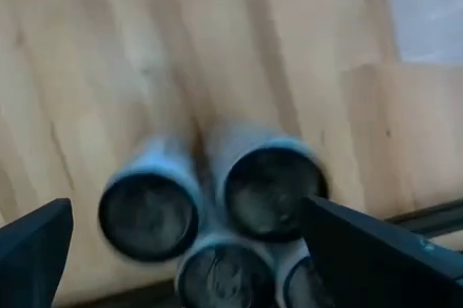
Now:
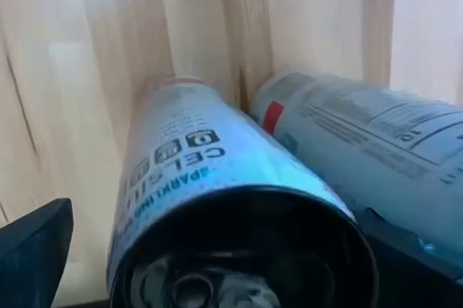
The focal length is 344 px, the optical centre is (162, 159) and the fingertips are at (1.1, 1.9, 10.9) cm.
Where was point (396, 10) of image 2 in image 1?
[287, 67]
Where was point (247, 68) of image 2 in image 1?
[197, 116]
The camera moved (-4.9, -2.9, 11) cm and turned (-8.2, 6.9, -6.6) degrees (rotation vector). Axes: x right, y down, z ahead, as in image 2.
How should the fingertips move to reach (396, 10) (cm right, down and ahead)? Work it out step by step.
In image 1: (287, 67)
Lens distortion: small
With the camera's turn undone = (287, 67) rotated by (8.2, -6.9, 6.6) degrees = (259, 30)
Disparity in x = 259 - 396 = -137 px
Pixels from centre = 259 - 162 = 97 px
Depth = (focal length × move right - pixels from centre × move ahead) / disparity = (344 × (-4.9) - 97 × 11) / (-137) = (-1685.6 - 1067) / (-137) = -2752.6 / (-137) = 20.1 cm
Right of the camera ≈ 13.9 cm
Down from the camera ≈ -8.8 cm
Offset = (right, down, depth) - fingertips = (13.9, -8.8, 20.1) - (1.1, 1.9, 10.9) = (12.8, -10.7, 9.2) cm
Would closing now pinch that exact spot? no
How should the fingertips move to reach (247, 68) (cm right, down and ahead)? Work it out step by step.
In image 1: (197, 116)
Lens distortion: small
With the camera's turn undone = (197, 116) rotated by (8.2, -6.9, 6.6) degrees = (164, 67)
Disparity in x = 164 - 247 = -83 px
Pixels from centre = 164 - 162 = 2 px
Depth = (focal length × move right - pixels from centre × move ahead) / disparity = (344 × (-4.9) - 2 × 11) / (-83) = (-1685.6 - 22) / (-83) = -1707.6 / (-83) = 20.6 cm
Right of the camera = (x - centre x) × depth / focal length = (247 - 162) × 20.6 / 344 = 5.1 cm
Down from the camera = (y - centre y) × depth / focal length = (68 - 159) × 20.6 / 344 = -5.4 cm
Offset = (right, down, depth) - fingertips = (5.1, -5.4, 20.6) - (1.1, 1.9, 10.9) = (4.0, -7.3, 9.7) cm
Would closing now pinch that exact spot? no
